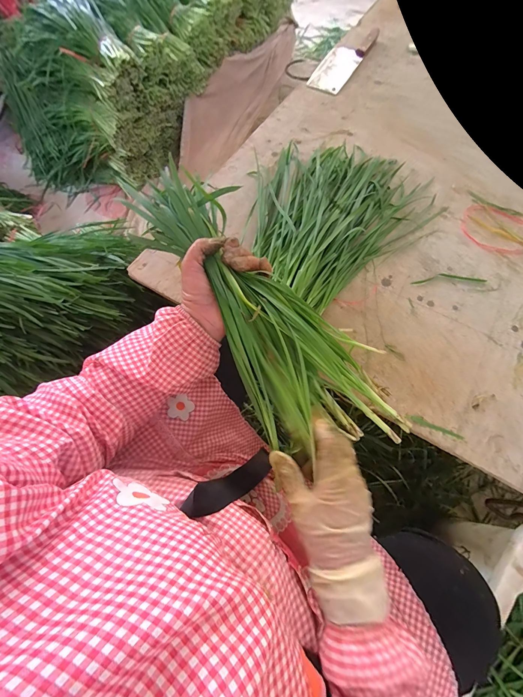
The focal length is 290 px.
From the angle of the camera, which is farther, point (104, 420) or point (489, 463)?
point (489, 463)

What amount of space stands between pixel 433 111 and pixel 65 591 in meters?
1.019

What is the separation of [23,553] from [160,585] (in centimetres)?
8.0

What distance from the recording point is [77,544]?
170 millimetres

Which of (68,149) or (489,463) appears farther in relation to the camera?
(68,149)

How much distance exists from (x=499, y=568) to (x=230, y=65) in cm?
160.5

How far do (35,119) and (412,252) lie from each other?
1.388 metres

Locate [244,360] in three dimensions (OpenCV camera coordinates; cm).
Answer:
(-1.9, 1.3, 31.9)

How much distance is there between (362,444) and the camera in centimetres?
63.3

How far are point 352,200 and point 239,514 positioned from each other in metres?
0.554

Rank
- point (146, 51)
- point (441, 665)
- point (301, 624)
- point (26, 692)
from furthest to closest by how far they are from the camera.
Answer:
point (146, 51)
point (441, 665)
point (301, 624)
point (26, 692)

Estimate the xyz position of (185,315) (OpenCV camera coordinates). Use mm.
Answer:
(-82, -36, 321)

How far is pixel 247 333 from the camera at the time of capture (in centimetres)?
31.2

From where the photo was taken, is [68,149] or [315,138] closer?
[315,138]

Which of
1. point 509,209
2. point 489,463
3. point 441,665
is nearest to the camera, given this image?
point 441,665

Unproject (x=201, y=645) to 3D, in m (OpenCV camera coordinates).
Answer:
(-0.030, 0.149, 0.148)

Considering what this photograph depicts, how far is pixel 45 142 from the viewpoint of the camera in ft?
3.522

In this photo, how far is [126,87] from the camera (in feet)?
2.892

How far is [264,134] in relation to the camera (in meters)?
0.668

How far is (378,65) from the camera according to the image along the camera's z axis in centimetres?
76.1

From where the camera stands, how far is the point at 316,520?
26.1 cm

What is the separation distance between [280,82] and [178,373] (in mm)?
1636

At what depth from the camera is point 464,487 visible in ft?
2.440
